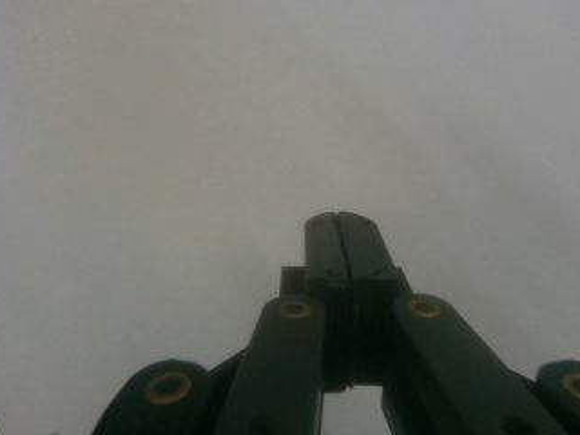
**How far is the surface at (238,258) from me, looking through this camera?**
0.172 metres

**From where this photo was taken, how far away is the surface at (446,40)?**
0.203 metres

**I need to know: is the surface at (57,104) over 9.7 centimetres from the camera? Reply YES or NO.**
YES

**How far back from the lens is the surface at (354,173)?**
0.182 metres

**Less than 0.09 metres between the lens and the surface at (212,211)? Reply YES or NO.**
NO

